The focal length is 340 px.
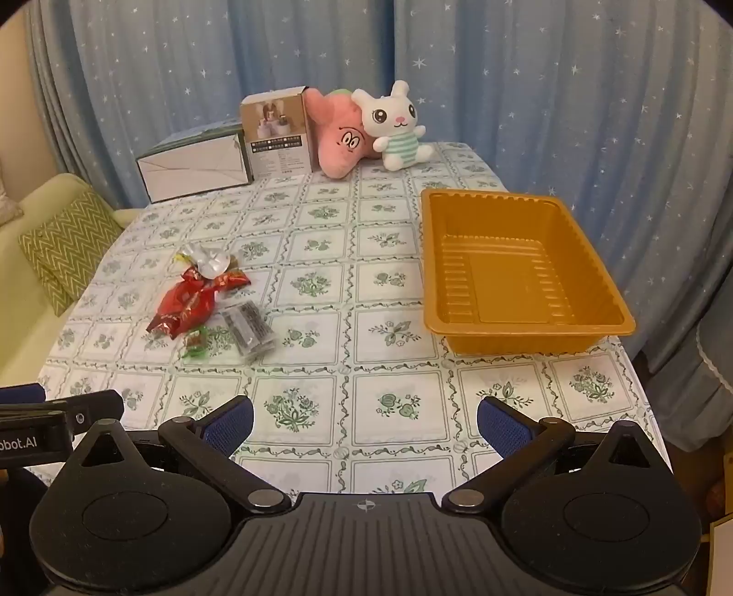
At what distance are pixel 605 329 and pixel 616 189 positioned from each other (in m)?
0.878

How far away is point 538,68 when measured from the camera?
0.631m

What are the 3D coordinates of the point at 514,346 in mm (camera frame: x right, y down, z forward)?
(147, 28, 317)

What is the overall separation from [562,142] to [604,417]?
814mm

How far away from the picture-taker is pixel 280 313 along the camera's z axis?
40.9cm

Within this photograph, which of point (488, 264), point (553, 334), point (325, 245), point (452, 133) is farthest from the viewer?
point (452, 133)

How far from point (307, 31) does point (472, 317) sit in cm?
88.5

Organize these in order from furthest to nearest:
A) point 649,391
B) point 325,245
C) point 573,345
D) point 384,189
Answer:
point 649,391 → point 384,189 → point 325,245 → point 573,345

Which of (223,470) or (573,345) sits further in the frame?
(573,345)

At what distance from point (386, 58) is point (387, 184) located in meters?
0.395

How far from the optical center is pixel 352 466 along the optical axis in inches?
10.85

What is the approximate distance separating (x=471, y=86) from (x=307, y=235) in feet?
2.096

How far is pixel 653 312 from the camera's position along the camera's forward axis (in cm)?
92.6

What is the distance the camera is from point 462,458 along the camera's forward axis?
27.1cm

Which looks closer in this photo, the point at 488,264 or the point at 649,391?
the point at 488,264

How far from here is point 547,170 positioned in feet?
2.729

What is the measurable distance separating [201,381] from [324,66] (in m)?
0.867

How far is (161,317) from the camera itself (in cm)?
40.2

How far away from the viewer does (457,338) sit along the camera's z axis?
0.313 m

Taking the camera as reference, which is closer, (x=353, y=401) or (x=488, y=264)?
(x=353, y=401)

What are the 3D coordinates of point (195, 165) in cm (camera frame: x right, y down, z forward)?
(-38.0, -34.1, 64.9)

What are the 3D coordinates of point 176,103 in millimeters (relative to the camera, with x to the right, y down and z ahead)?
(-650, -738, 881)

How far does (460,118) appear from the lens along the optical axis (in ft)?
2.564
